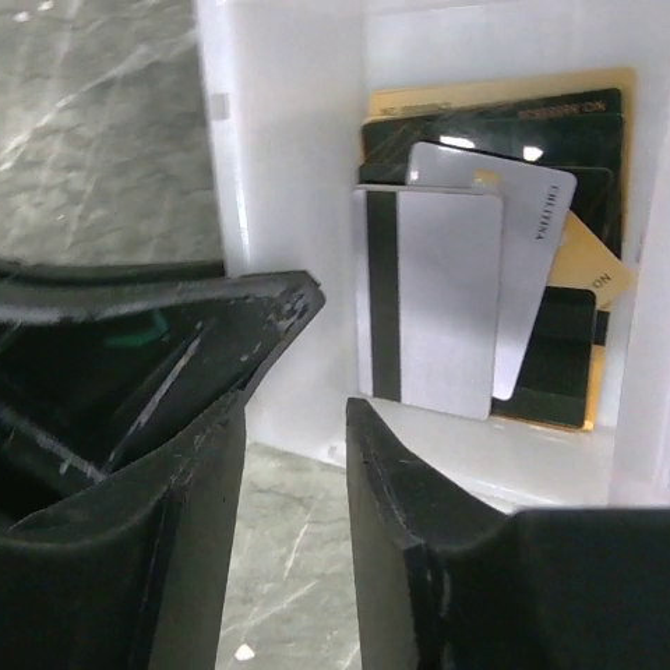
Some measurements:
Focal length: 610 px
Input: To extend this photo's scene beyond the gripper, continuing away from the card at (425, 229), should I add canvas on the right or left edge?
Output: left
Input: If I slice the image with a vertical cut through the gripper, which piece, left or right, would contain the card at (425, 229)?
Output: right
